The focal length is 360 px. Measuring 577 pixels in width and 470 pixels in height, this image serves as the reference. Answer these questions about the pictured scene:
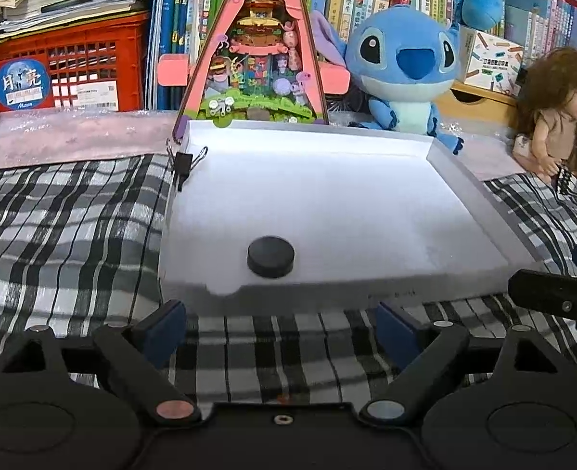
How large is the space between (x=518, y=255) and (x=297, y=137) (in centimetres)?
25.9

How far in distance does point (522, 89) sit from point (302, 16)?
42.5cm

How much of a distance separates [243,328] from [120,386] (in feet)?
0.48

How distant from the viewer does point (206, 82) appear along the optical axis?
36.3cm

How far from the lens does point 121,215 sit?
260 mm

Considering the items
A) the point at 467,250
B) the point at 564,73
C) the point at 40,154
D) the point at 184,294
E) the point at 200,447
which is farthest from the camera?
the point at 564,73

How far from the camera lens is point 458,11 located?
47.2cm

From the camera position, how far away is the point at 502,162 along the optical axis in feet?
1.57

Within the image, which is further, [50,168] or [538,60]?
[538,60]

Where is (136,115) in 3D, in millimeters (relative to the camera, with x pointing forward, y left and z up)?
(412, 193, 151)

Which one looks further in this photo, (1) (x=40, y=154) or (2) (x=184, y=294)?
(1) (x=40, y=154)

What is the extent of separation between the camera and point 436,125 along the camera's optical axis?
42.3cm

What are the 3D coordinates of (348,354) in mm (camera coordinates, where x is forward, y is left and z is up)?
(210, -37, -73)

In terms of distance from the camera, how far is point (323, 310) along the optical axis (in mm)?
227

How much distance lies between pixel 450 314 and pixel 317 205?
14.8 centimetres

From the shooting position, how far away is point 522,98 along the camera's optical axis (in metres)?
0.49

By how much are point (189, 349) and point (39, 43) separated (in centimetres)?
43.7

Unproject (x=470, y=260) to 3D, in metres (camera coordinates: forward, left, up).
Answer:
(0.292, -0.162, -0.024)

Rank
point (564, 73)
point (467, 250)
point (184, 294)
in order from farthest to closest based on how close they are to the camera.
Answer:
point (564, 73) → point (467, 250) → point (184, 294)

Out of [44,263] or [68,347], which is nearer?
[68,347]

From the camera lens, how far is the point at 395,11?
14.06 inches

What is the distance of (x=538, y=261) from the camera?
24.9cm

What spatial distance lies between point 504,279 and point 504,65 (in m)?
0.45
